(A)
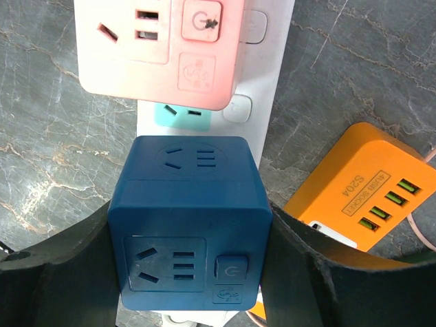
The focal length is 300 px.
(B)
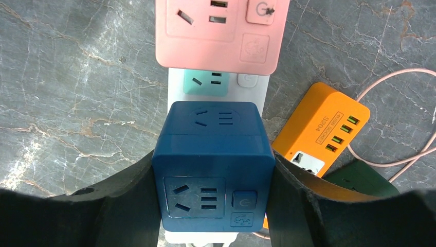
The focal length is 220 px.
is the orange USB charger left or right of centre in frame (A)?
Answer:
Right.
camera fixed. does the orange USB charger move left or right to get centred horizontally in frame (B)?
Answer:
Left.
